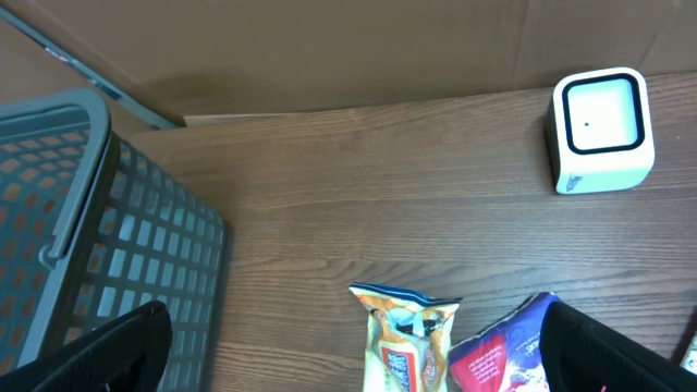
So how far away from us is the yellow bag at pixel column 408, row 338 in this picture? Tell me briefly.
Somewhere near 36.1 cm.

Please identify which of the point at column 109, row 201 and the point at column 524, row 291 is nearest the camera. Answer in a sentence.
The point at column 109, row 201 is closest.

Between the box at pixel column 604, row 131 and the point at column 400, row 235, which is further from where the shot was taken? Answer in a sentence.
I'd go with the point at column 400, row 235.

